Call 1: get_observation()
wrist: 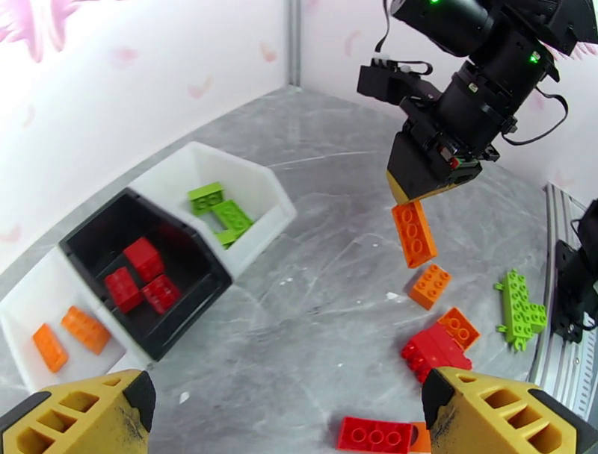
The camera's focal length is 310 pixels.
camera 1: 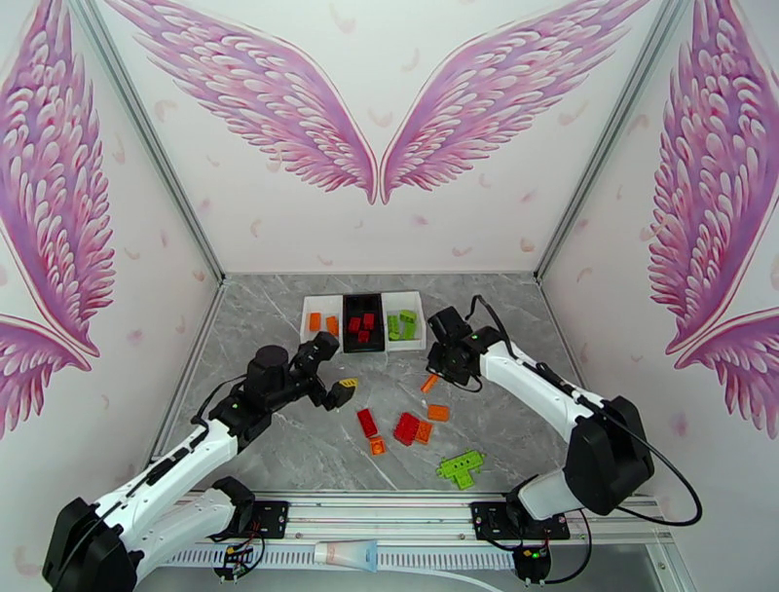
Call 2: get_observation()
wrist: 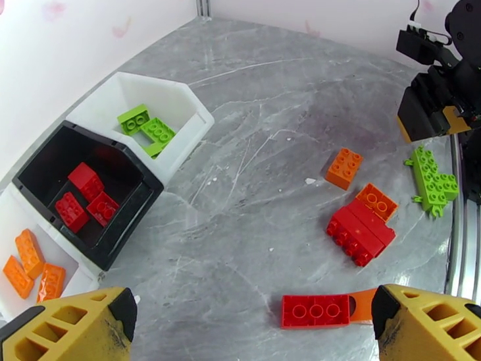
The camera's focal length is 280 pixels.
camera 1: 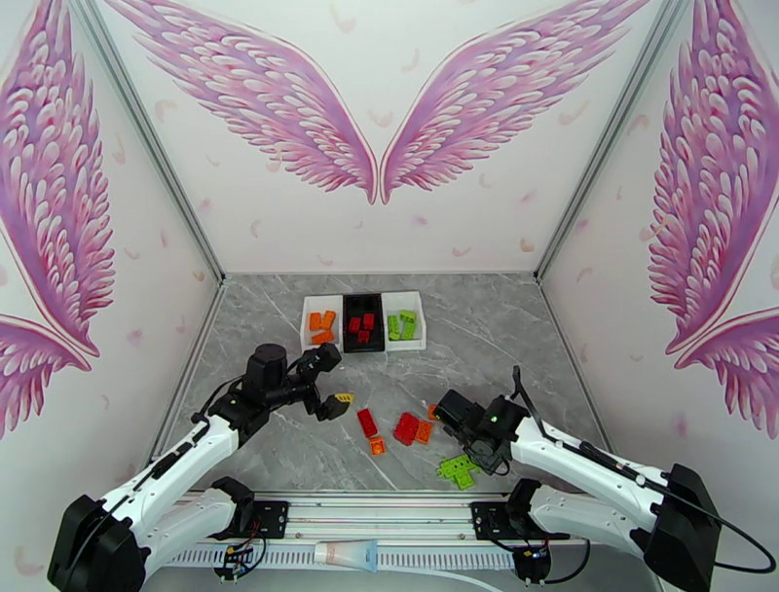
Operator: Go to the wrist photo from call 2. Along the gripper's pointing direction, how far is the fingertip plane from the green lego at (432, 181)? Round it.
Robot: 8 in
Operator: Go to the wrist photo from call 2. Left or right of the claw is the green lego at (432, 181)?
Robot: right
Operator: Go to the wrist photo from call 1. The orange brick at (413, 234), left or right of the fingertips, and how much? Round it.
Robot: right by 4 in
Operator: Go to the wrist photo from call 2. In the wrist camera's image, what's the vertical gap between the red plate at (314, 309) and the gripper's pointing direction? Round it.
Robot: down by 5 in
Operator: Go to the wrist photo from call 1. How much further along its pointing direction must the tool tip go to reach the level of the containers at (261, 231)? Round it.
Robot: 10 in
